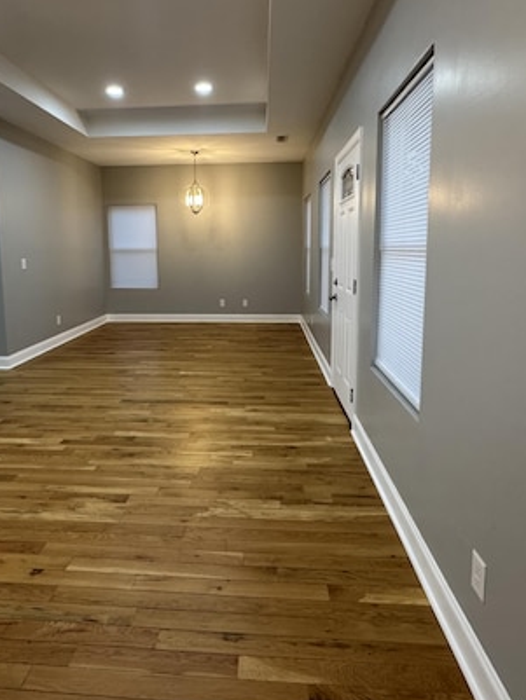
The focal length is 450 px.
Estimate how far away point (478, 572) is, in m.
1.386
